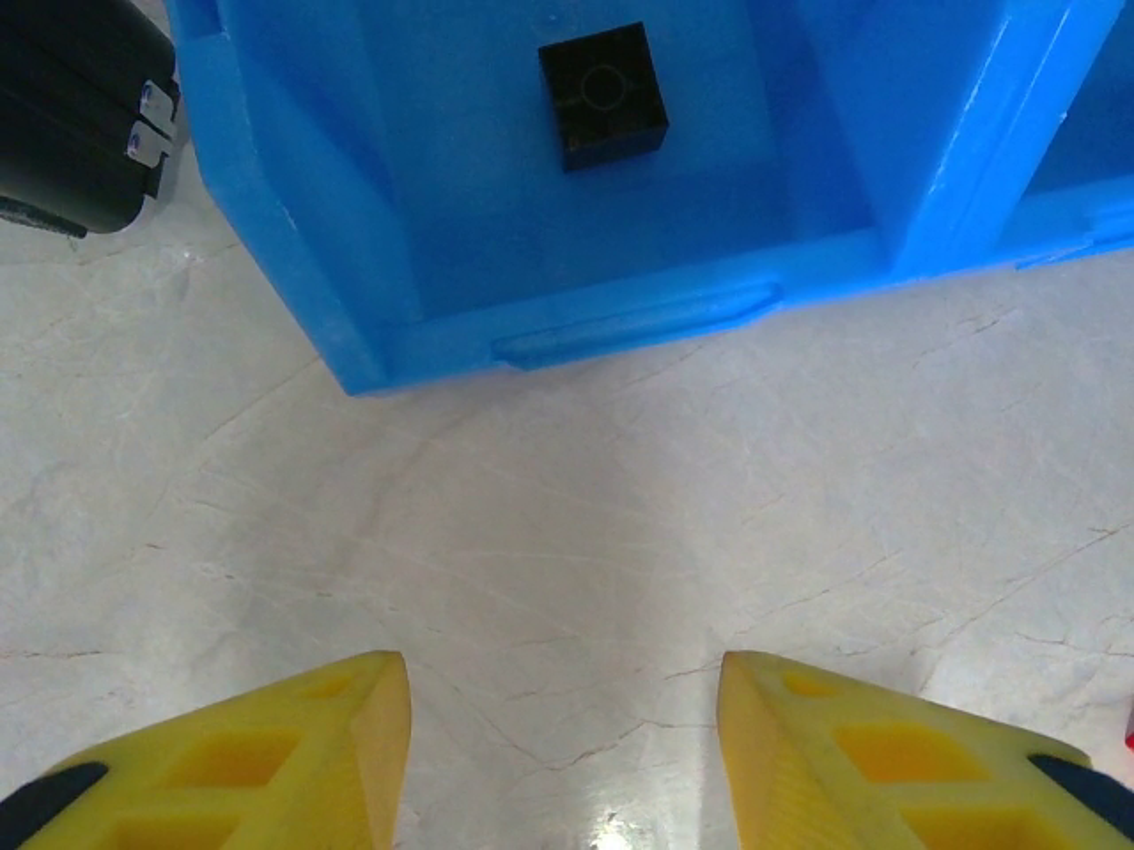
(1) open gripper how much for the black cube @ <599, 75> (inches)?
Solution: About 1.2 in
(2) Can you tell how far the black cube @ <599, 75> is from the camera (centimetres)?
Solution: About 20.5 cm
